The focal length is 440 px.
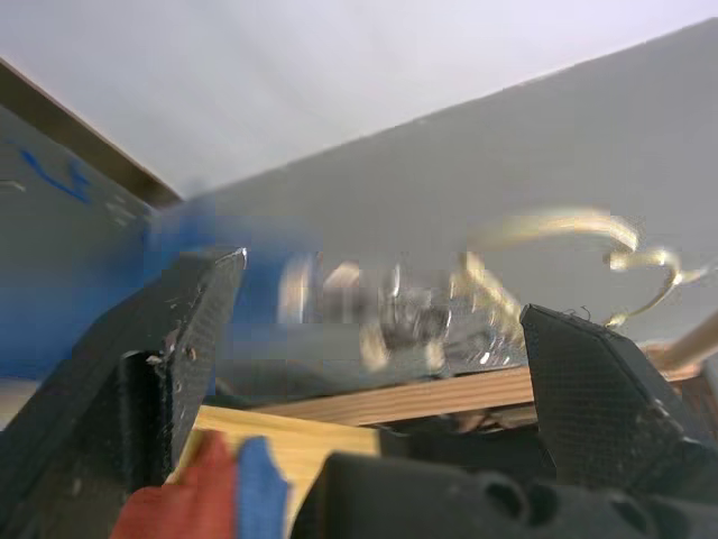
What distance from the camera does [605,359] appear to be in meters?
0.079

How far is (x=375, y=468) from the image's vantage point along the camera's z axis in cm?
5.5

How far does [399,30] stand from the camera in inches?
31.41

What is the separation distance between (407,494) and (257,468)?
0.329 meters

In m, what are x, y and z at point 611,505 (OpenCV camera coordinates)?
(0.031, 0.029, 0.053)

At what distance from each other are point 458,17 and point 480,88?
6.77 inches

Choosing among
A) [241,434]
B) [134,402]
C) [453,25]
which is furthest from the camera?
[453,25]

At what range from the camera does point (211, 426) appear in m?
0.331

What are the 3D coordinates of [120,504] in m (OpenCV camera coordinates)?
(-0.036, 0.036, 0.066)

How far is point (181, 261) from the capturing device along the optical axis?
0.086 meters

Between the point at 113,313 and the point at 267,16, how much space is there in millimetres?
822

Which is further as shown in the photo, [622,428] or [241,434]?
[241,434]

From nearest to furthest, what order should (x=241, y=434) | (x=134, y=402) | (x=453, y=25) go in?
(x=134, y=402) → (x=241, y=434) → (x=453, y=25)

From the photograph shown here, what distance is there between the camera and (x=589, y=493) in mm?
54

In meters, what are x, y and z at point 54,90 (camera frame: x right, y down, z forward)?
(-0.597, -0.349, 0.851)

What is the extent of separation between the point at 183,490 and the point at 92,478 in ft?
0.892

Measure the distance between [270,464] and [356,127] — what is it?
0.804 meters

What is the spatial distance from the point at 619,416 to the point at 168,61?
952mm

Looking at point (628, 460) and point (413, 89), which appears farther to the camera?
point (413, 89)

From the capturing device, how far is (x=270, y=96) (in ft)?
2.975

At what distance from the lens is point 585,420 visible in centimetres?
8.1

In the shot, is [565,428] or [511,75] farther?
[511,75]

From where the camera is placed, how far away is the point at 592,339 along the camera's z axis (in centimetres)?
8.4
